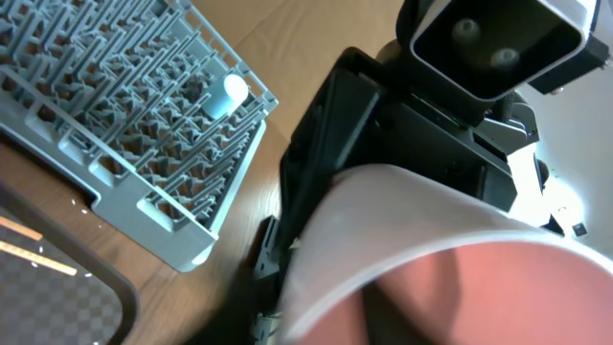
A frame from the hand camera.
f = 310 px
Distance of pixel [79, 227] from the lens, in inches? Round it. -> Approximately 15 in
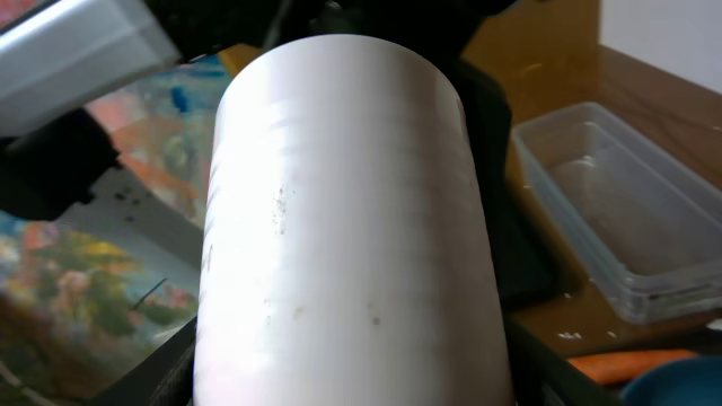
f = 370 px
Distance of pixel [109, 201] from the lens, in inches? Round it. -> Approximately 13 in
